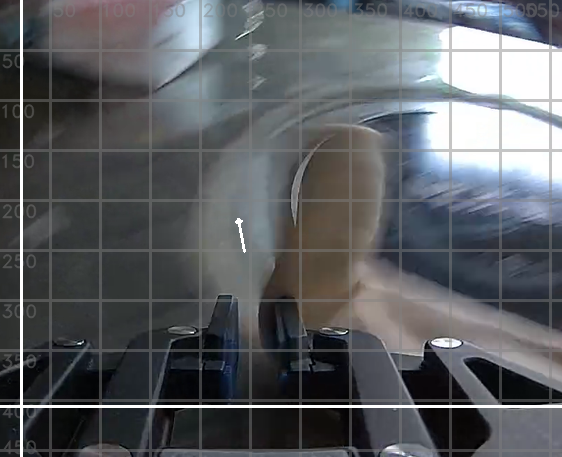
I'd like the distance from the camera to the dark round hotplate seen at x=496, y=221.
Roughly 26.0 cm
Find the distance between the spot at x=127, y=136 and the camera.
Roughly 31.1 cm
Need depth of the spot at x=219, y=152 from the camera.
Roughly 30.0 cm
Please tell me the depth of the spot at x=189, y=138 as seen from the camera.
Roughly 31.2 cm
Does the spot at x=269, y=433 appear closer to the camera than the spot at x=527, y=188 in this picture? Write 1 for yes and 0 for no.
1
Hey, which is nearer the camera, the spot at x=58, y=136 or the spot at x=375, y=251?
The spot at x=375, y=251
